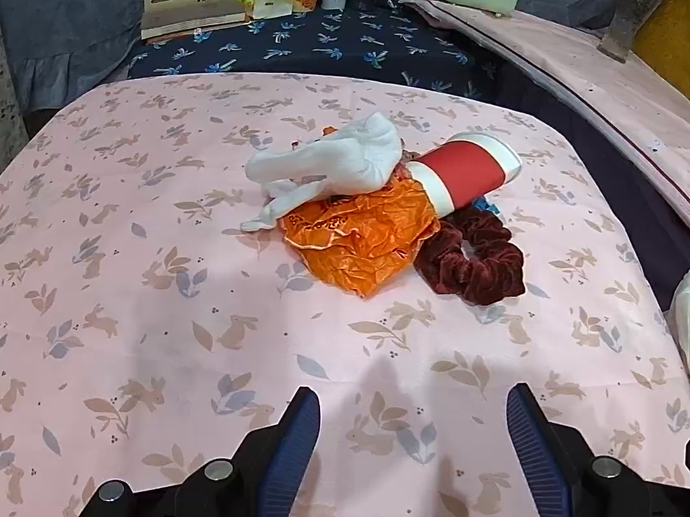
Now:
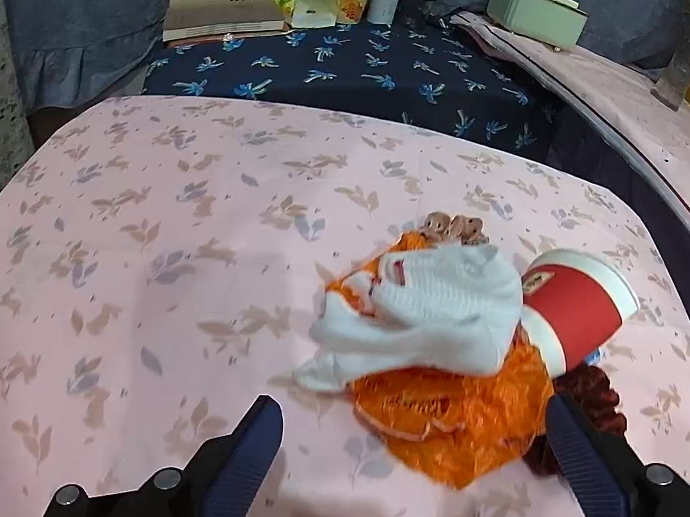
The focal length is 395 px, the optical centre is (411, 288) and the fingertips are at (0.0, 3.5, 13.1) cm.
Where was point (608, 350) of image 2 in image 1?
[514, 217]
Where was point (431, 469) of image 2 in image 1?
[342, 281]
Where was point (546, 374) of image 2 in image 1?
[427, 198]
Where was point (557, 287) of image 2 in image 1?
[446, 152]
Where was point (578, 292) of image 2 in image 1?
[465, 154]
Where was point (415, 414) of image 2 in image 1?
[323, 231]
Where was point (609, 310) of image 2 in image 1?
[493, 166]
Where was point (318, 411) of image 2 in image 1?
[258, 249]
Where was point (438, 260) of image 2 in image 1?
[339, 131]
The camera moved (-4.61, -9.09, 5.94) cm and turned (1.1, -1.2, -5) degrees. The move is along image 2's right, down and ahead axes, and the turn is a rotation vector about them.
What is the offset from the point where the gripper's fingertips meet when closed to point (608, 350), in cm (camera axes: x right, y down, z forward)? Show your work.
Same point in image 1: (514, 217)
Lens distortion: too large to triangulate
Estimated depth ≈ 26.1 cm
Right of the camera ≈ 14.4 cm
Down from the camera ≈ 4.6 cm
Offset = (right, down, depth) − fingertips = (14.4, 4.6, 26.1) − (0.0, 3.5, 13.1) = (14.4, 1.1, 13.0) cm
If I closed now, would that point be between the fingertips? no
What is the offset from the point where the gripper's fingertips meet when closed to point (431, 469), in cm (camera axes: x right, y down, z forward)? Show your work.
Same point in image 1: (342, 281)
Lens distortion: too large to triangulate
Estimated depth ≈ 17.5 cm
Right of the camera ≈ 1.0 cm
Down from the camera ≈ 8.7 cm
Offset = (right, down, depth) − fingertips = (1.0, 8.7, 17.5) − (0.0, 3.5, 13.1) = (1.0, 5.2, 4.4) cm
If I closed now, would that point be between the fingertips? no
